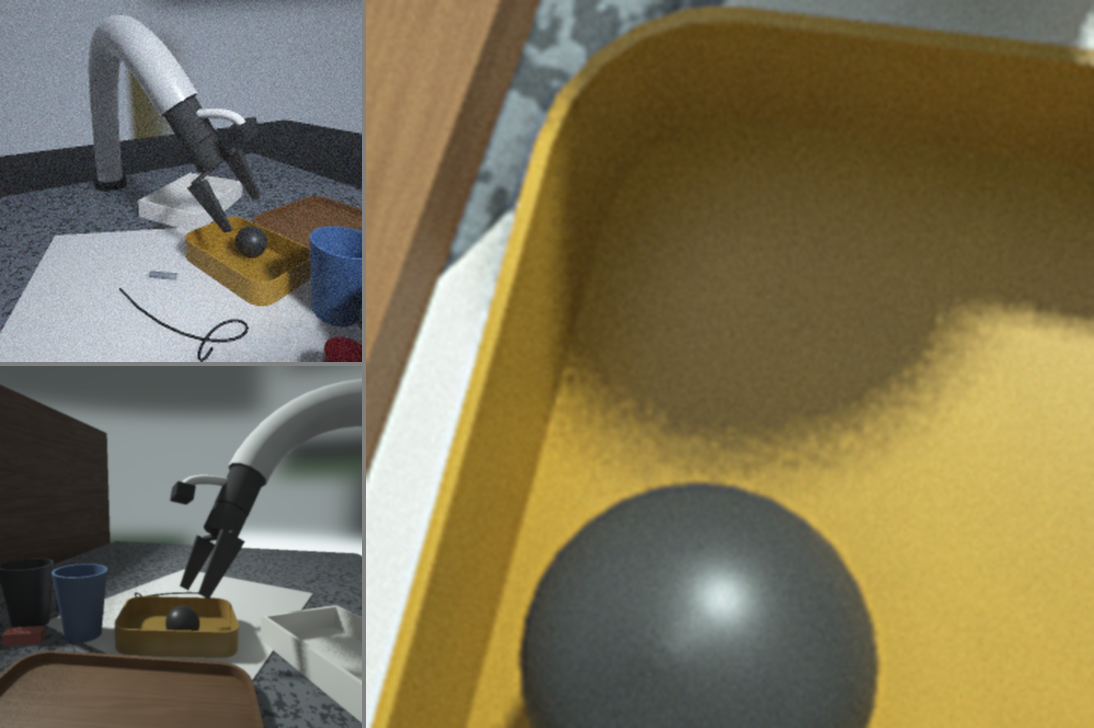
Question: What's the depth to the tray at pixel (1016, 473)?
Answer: Roughly 20.6 cm

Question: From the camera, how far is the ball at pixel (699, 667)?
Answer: Roughly 15.4 cm

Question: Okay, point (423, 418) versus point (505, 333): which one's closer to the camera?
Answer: Point (505, 333)

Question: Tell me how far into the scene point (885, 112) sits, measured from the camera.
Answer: Roughly 21.5 cm

